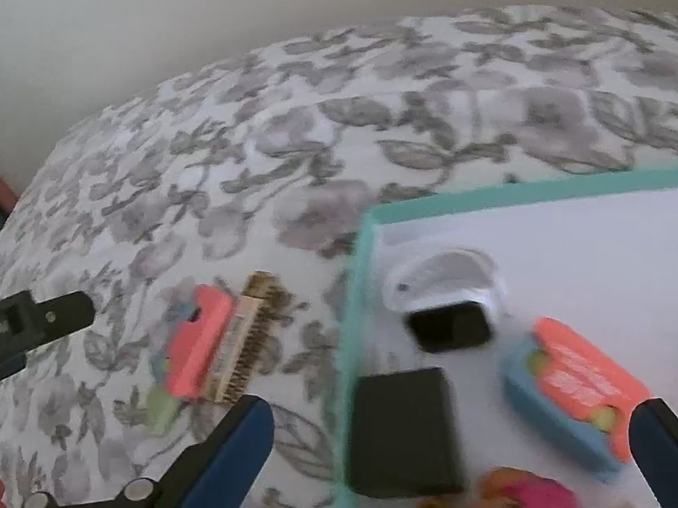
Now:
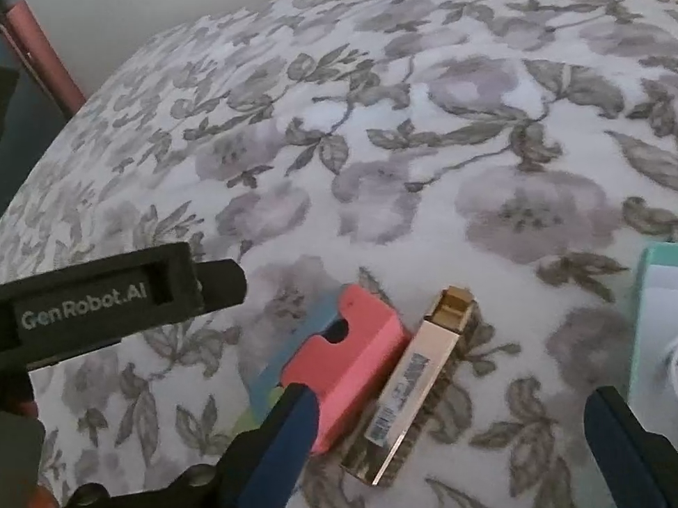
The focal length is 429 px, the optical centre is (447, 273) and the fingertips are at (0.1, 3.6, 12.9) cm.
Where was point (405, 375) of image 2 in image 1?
[231, 331]
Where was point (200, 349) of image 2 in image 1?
[125, 357]
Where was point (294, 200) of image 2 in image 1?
[175, 243]
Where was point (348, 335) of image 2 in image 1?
[200, 316]
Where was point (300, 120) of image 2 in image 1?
[175, 185]
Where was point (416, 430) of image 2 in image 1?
[246, 368]
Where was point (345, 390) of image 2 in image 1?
[199, 349]
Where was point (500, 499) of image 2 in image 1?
[301, 406]
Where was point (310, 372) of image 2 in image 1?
[180, 345]
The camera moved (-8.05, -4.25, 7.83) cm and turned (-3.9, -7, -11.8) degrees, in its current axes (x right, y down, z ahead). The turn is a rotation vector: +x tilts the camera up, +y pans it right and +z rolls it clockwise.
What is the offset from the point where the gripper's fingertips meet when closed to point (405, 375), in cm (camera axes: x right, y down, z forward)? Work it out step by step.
In image 1: (231, 331)
Lens distortion: too large to triangulate
Depth: about 15.2 cm
Right of the camera = (x - centre x) * depth / focal length = (405 - 447) * 15.2 / 429 = -1.5 cm
Down from the camera = (y - centre y) * depth / focal length = (375 - 273) * 15.2 / 429 = 3.6 cm
Offset = (right, down, depth) - fingertips = (-1.5, 3.6, 15.2) - (0.1, 3.6, 12.9) = (-1.6, 0.0, 2.3) cm
If I closed now, would that point be between the fingertips? no
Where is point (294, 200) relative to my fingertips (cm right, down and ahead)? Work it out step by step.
In image 1: (175, 243)
Lens distortion: too large to triangulate
Depth: about 23.8 cm
Right of the camera: about -9.0 cm
Down from the camera: about -4.3 cm
Offset = (right, down, depth) - fingertips = (-9.0, -4.3, 23.8) - (0.1, 3.6, 12.9) = (-9.1, -7.9, 10.9) cm
If I closed now, would that point be between the fingertips? no
